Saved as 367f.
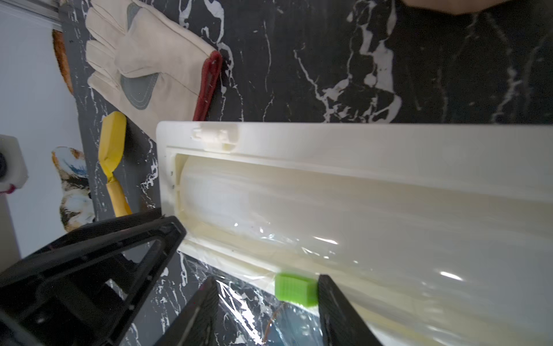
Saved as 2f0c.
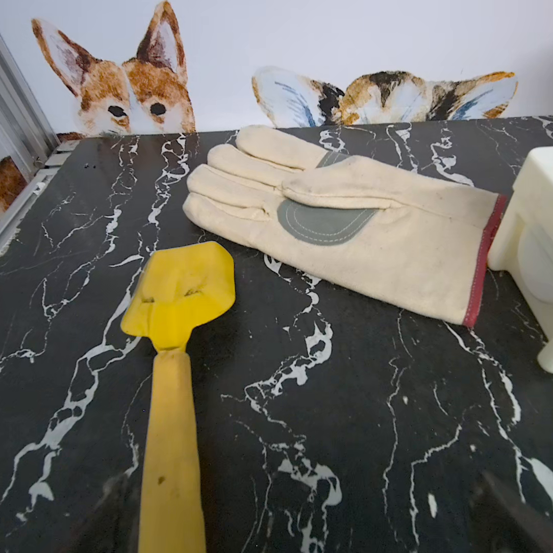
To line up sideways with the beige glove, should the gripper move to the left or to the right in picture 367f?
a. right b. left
b
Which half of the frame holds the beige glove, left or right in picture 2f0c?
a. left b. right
b
